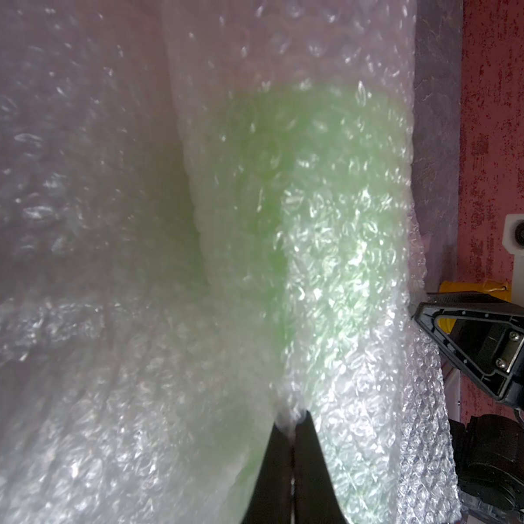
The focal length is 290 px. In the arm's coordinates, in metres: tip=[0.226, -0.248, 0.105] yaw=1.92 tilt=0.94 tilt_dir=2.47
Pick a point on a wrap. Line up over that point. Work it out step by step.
Wrap: pixel (292, 415)
Spot straight below the gripper: (182, 369)
Error right in the image ≈ -0.007 m (measured in the arm's xy plane; from this camera angle, the point appears right of the landing spot)
Error up in the image ≈ 0.009 m (measured in the arm's xy plane; from this camera angle, the point appears below the landing spot)
Image right, in the arm's axes = (cos(yaw), sin(yaw)) = (cos(1.92), sin(1.92)) = (-0.342, 0.940)
Image up, in the arm's axes = (-sin(yaw), cos(yaw)) = (-0.940, -0.342)
Move = error right × image right + error up × image up = -0.007 × (-0.342, 0.940) + 0.009 × (-0.940, -0.342) = (-0.006, -0.010) m
New position = tip + move = (0.226, -0.248) + (-0.006, -0.010) = (0.220, -0.258) m
Distance to move = √((-0.006)² + (-0.010)²) = 0.012 m
Already lined up (within 0.02 m)? 0.012 < 0.02, so yes
